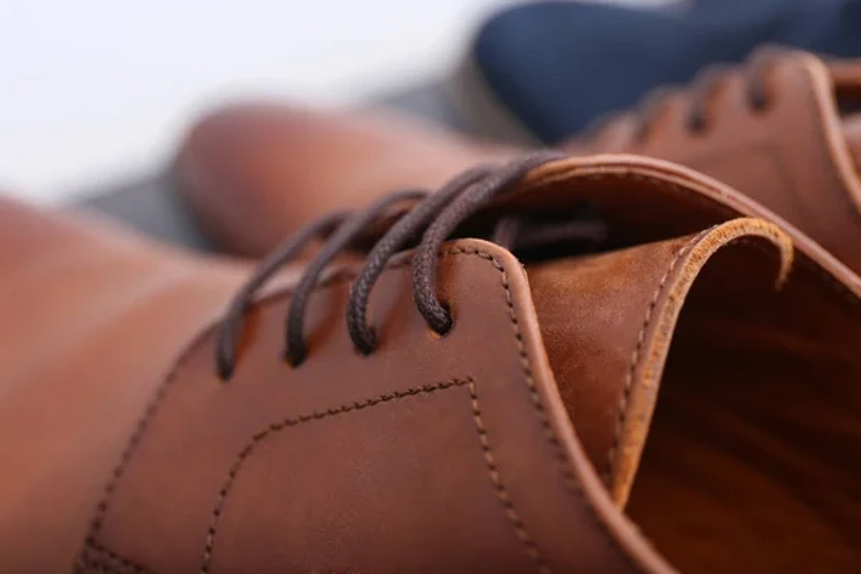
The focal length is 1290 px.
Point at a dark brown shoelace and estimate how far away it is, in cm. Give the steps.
Position in the image: (396, 237)
Endpoints: (218, 332), (560, 157)
Size in the image = sqrt((560 - 218)^2 + (332 - 157)^2) = 384 px
Actual size: about 6.1 cm
Distance = focal length * actual size / size in the image = 1290 * 6.1 / 384 = 20.5 cm
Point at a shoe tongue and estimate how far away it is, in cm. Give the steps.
Position in the image: (622, 337)
Endpoints: (584, 449), (656, 243)
Size in the image = sqrt((656 - 584)^2 + (449 - 243)^2) = 218 px
Actual size: about 3.0 cm
Distance = focal length * actual size / size in the image = 1290 * 3.0 / 218 = 17.8 cm
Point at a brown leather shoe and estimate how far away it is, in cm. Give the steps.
Position in the image: (306, 168)
Endpoints: (177, 185), (513, 154)
Size in the image = sqrt((513 - 177)^2 + (185 - 154)^2) = 337 px
Actual size: about 8.8 cm
Distance = focal length * actual size / size in the image = 1290 * 8.8 / 337 = 33.7 cm
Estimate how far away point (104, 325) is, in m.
0.260
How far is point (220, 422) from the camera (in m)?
0.207
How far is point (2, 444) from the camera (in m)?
0.235
